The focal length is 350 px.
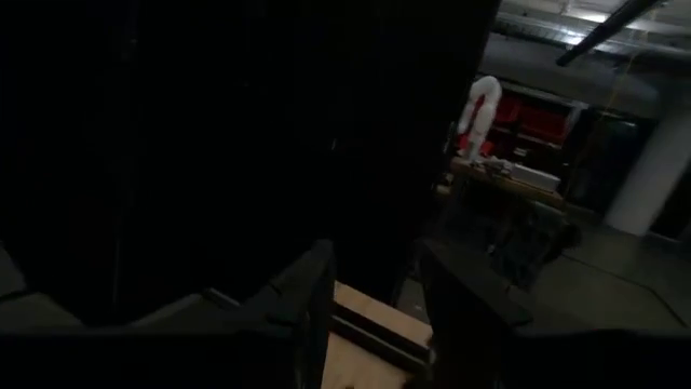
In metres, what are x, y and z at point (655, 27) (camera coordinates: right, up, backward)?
(2.961, 1.634, -3.330)

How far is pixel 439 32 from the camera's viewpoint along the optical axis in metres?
1.112

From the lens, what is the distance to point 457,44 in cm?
109.5

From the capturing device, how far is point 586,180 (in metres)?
5.158

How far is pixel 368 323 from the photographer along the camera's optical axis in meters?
0.802

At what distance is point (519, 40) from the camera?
4.638 metres

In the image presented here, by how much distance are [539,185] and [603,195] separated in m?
3.720

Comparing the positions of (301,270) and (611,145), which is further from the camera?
(611,145)

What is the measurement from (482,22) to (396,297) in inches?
40.68

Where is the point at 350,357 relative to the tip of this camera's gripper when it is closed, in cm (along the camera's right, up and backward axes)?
(-0.5, -30.3, -59.5)

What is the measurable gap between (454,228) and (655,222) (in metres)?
3.913

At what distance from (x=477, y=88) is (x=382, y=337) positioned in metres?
2.060

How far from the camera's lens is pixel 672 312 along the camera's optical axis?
131.85 inches

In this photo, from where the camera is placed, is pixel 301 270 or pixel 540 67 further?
pixel 540 67

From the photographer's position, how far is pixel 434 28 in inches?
43.90

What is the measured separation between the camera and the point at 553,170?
3015mm

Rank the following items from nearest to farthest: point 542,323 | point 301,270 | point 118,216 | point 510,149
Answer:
point 542,323 → point 301,270 → point 118,216 → point 510,149

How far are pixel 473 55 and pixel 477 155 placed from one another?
1.562 metres

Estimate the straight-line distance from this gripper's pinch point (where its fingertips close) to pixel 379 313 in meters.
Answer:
0.795

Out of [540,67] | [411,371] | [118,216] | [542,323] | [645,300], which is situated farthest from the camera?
[540,67]

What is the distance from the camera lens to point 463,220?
3.141 meters

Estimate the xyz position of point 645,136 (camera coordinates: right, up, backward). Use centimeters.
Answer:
(408.4, 83.7, -474.7)

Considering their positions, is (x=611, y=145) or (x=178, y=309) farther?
(x=611, y=145)

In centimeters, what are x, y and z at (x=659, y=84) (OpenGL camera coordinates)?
(408.1, 147.8, -453.4)

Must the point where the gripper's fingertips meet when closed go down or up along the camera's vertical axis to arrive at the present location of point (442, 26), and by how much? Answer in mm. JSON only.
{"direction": "up", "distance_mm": 561}

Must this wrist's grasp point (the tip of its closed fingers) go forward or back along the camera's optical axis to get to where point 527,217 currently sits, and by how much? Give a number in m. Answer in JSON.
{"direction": "forward", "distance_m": 0.350}

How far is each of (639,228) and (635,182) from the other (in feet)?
2.228
